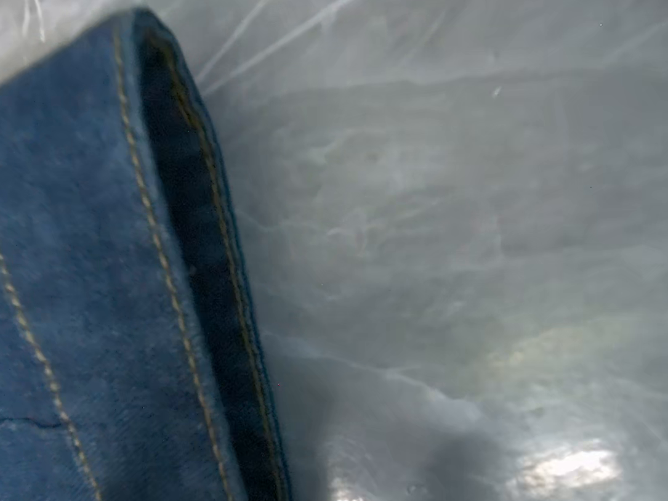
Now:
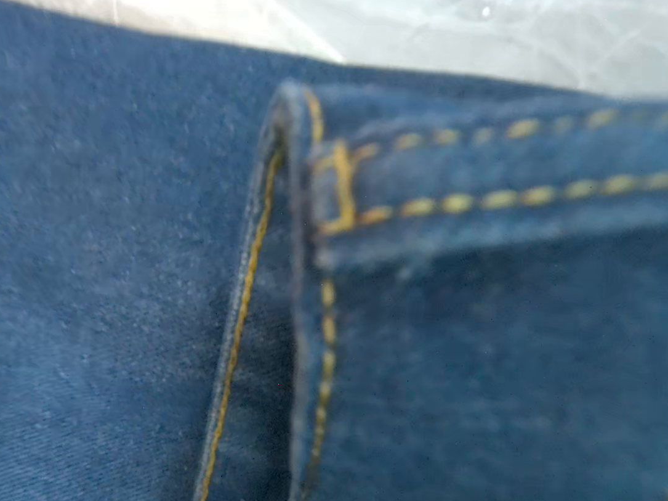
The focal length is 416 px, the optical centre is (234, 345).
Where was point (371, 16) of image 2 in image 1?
out of view
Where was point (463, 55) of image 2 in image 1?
out of view
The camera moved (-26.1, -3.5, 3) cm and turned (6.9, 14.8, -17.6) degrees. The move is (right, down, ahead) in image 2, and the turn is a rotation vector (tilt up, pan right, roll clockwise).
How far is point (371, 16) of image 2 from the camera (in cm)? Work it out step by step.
Match in image 1: out of view, so can't triangulate
Depth: about 11.1 cm
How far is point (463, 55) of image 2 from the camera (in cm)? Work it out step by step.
Match in image 1: out of view, so can't triangulate
Depth: about 10.7 cm
